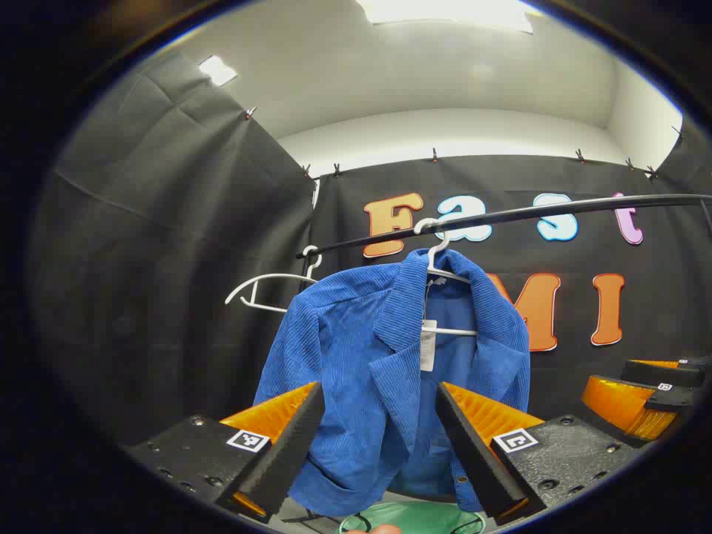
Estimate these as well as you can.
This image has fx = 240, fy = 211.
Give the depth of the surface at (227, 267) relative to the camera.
~73.0 centimetres.
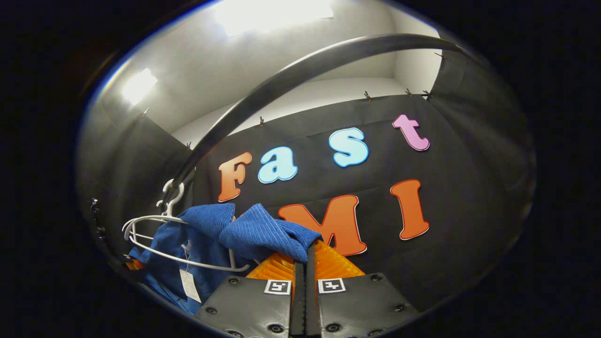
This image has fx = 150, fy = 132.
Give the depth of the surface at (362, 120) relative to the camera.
~90.5 centimetres.
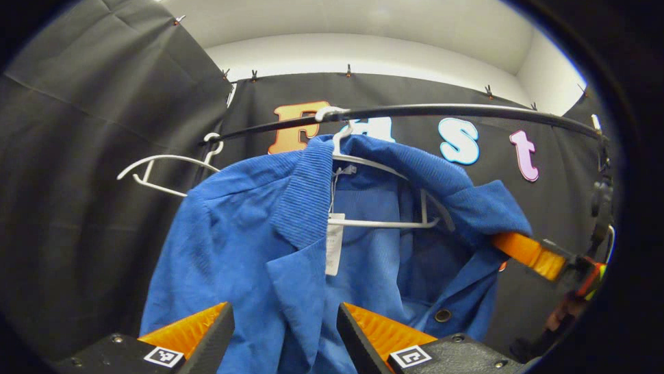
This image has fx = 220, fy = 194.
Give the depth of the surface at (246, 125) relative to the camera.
~100.6 centimetres.
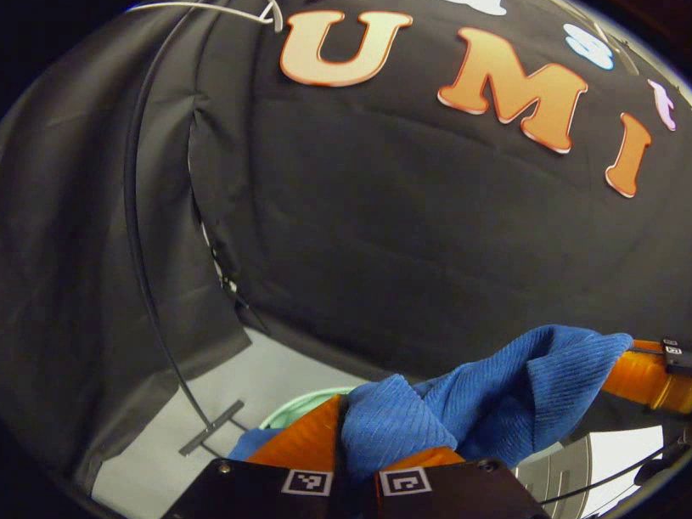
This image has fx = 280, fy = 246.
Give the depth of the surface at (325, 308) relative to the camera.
~81.2 centimetres.
